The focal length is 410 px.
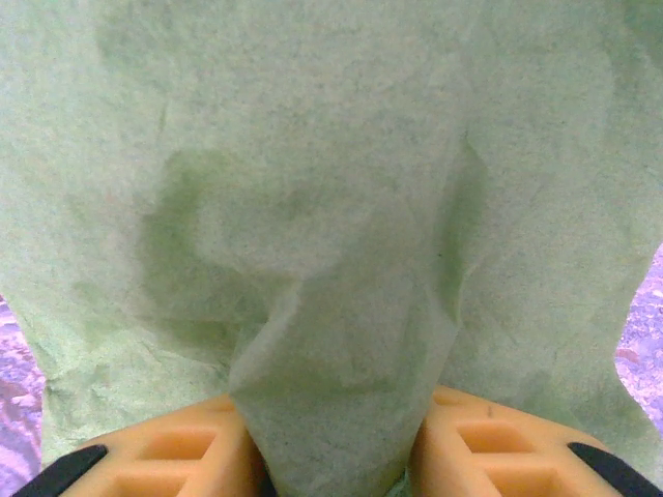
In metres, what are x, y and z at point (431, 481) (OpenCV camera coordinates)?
(0.017, 0.040, 0.068)

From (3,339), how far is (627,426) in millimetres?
358

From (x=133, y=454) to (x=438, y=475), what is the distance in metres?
0.048

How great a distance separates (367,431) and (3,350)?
32.6 centimetres

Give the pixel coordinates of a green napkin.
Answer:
(311,207)

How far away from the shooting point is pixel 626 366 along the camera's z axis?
0.255 m

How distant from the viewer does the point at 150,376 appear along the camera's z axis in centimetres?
10.4

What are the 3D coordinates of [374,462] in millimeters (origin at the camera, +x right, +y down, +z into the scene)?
(6, 33, 63)

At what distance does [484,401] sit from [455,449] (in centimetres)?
2.0

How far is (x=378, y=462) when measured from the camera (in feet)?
0.207

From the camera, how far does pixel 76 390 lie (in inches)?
4.20

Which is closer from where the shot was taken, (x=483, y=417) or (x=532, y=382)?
(x=483, y=417)

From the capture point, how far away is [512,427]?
0.227 ft

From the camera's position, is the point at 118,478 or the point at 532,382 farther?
the point at 532,382

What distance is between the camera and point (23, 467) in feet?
0.873

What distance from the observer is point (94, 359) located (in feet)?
0.347

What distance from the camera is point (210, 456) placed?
6.1cm
